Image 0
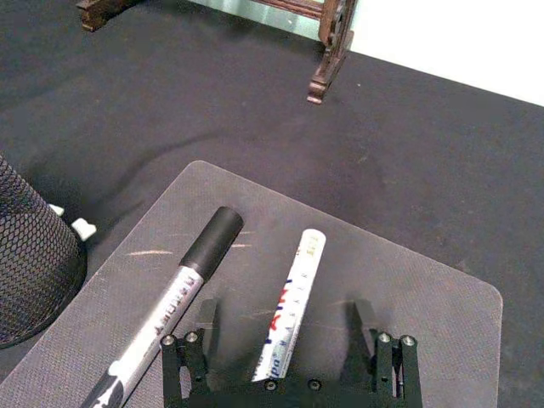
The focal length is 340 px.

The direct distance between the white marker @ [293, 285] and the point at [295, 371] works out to 1.7 in.
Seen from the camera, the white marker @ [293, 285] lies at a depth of 7.4 in.
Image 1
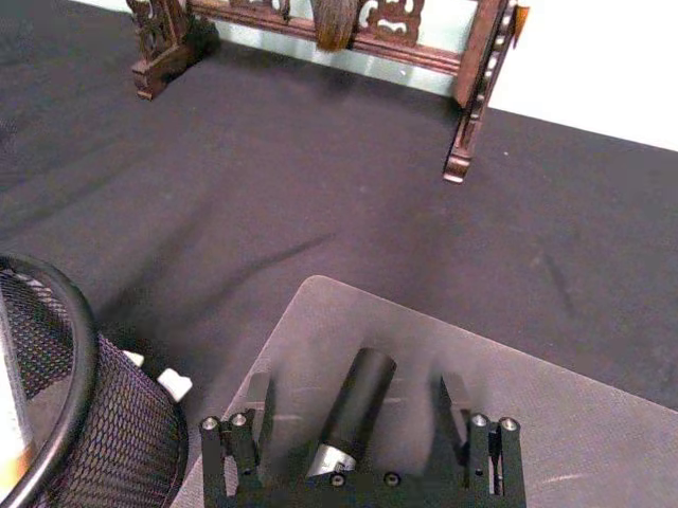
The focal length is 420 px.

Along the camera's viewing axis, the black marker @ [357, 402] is 7.0 in out.
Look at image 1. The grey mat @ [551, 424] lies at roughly 7.4 in from the camera.
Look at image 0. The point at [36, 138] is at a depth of 10.2 in.
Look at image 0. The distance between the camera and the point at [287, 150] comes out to 10.4 in.
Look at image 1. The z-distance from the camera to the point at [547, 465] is 7.0 in.
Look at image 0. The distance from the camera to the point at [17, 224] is 5.7 in.
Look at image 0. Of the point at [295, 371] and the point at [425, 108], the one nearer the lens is the point at [295, 371].
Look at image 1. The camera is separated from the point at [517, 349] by 8.2 in.
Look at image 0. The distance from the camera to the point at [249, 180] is 9.7 in.
